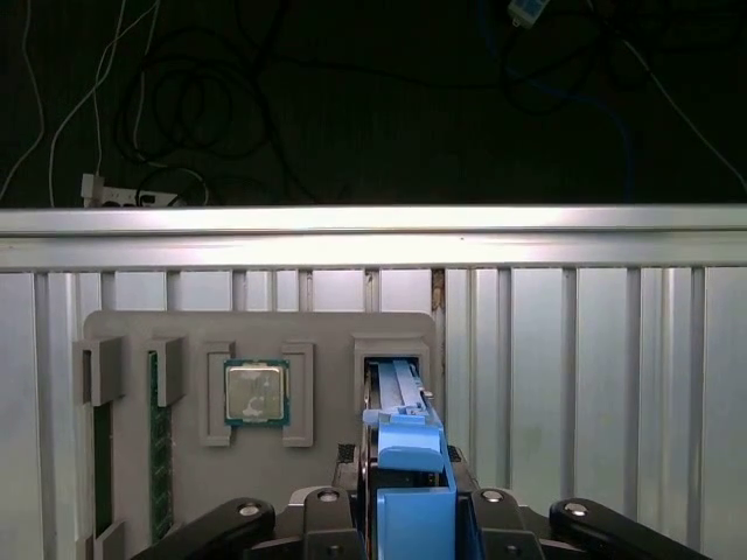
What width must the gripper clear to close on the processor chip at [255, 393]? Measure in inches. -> 1.4 in
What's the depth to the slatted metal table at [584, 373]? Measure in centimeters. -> 28.3 cm
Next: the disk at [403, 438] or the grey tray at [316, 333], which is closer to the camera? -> the disk
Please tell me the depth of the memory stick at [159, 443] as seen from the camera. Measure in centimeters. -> 25.6 cm
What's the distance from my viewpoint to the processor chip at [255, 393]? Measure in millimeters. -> 258 mm
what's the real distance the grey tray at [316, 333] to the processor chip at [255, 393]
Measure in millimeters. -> 48 mm
